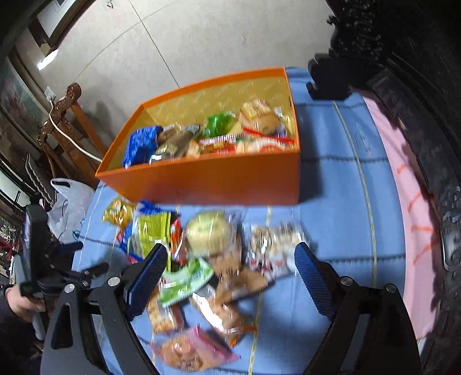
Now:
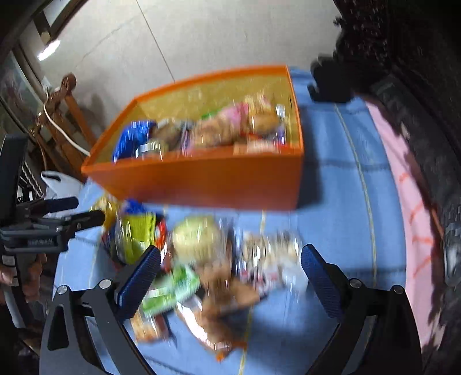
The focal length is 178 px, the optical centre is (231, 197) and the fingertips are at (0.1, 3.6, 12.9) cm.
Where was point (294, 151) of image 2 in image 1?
[292, 149]
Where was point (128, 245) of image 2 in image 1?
[144, 242]
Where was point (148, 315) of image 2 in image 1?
[165, 307]
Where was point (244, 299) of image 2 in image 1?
[254, 286]
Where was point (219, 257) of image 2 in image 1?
[229, 248]
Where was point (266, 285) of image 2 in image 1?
[273, 272]
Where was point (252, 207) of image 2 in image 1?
[258, 202]
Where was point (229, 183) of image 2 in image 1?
[236, 181]
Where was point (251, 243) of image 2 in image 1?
[258, 235]
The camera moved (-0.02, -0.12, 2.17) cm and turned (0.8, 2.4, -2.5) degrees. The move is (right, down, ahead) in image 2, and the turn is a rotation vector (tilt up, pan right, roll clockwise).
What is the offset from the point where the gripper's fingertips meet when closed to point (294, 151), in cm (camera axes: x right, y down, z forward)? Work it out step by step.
Same point in image 1: (292, 149)
Lens distortion: small
With the camera's turn undone = (292, 149) rotated by (-0.8, -2.4, 2.5) degrees = (286, 155)
Parallax in x = 286 - 294 = -8 px, too small to triangulate
Depth by eye: about 13.2 cm
Right of the camera: about 5.0 cm
Down from the camera: about -3.7 cm
Offset = (right, down, depth) - fingertips = (5.0, -3.7, 13.2) - (0.1, 3.6, 12.9) = (4.9, -7.3, 0.3) cm
Between the fingers? no
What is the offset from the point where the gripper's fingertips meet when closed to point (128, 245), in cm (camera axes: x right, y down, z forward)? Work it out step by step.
Same point in image 1: (144, 242)
Lens distortion: too large to triangulate
Depth by eye: about 20.3 cm
Right of the camera: about -13.7 cm
Down from the camera: about 6.5 cm
Offset = (right, down, depth) - fingertips = (-13.7, 6.5, 20.3) - (0.1, 3.6, 12.9) = (-13.8, 2.9, 7.4) cm
Between the fingers? no
